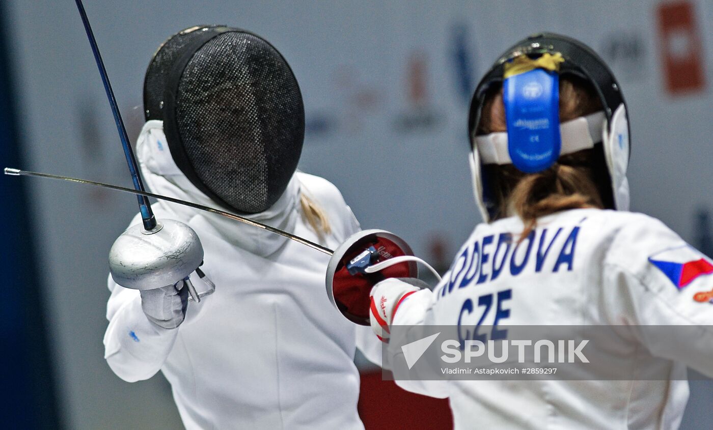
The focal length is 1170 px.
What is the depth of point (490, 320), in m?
1.357
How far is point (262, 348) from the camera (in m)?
1.743
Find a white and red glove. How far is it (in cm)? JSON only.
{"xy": [389, 303], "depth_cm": 154.1}
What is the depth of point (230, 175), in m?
1.711
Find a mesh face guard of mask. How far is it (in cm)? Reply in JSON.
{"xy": [228, 114], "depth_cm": 170.1}
